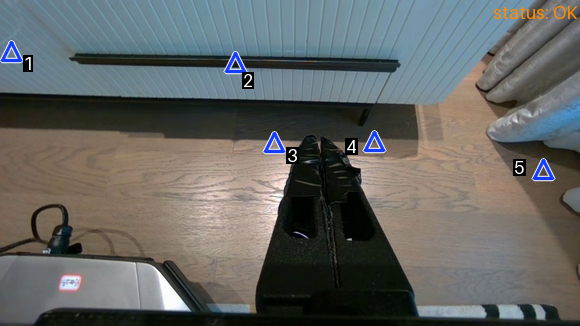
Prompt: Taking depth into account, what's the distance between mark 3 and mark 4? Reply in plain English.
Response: Best guess: 25.8cm.

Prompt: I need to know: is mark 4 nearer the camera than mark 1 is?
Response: No

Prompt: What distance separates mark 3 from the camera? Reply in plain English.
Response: Mark 3 sits about 74.9cm away.

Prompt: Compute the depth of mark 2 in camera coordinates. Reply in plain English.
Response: Looks like 52.1cm.

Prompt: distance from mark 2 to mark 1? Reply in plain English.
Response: It comes to 41.8cm.

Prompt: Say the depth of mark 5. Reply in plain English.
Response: Mark 5 sits about 73.2cm away.

